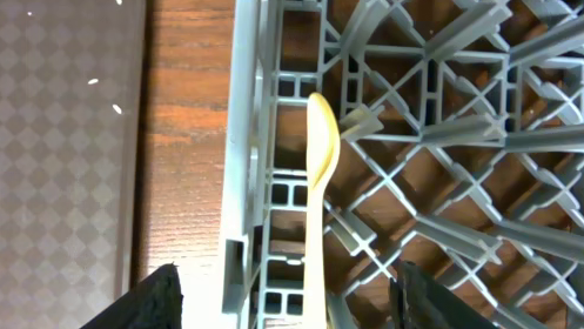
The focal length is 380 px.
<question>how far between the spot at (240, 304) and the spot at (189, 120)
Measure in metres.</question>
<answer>Roughly 0.137 metres in a straight line.</answer>
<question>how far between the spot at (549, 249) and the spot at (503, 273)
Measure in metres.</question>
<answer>Roughly 0.068 metres in a straight line.</answer>
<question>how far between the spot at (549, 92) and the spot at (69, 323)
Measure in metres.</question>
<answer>Roughly 0.341 metres in a straight line.</answer>
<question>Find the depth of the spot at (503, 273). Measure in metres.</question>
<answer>0.257 metres.</answer>
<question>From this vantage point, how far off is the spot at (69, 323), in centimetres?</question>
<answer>24.9 centimetres, roughly.</answer>
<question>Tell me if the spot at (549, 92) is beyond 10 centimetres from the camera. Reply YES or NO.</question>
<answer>YES</answer>
